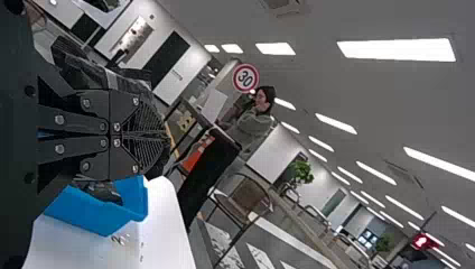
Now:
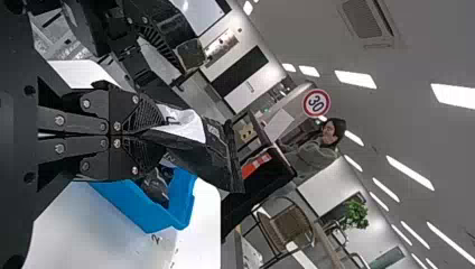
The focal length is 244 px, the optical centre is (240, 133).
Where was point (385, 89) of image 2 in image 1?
[304, 53]
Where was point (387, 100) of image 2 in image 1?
[305, 63]
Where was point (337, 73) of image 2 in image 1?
[258, 46]
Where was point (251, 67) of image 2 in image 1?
[174, 55]
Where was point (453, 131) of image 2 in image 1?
[360, 80]
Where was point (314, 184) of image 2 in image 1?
[260, 155]
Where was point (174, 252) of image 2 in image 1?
[139, 247]
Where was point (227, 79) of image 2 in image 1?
[151, 70]
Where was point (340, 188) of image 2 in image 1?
[283, 153]
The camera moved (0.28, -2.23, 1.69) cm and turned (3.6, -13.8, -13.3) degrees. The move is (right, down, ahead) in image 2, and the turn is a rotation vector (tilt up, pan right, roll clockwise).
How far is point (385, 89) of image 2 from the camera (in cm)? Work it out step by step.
In image 1: (304, 53)
Lens distortion: small
With the camera's turn undone = (304, 53) rotated by (-3.6, 13.8, 13.3) degrees = (387, 87)
Parallax in x = 387 - 385 = 2 px, too small to triangulate
Estimated depth: about 339.0 cm
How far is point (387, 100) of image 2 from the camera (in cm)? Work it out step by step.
In image 1: (305, 63)
Lens distortion: small
With the camera's turn undone = (305, 63) rotated by (-3.6, 13.8, 13.3) degrees = (386, 98)
Parallax in y = 98 - 100 = -2 px, too small to triangulate
Estimated depth: about 354.8 cm
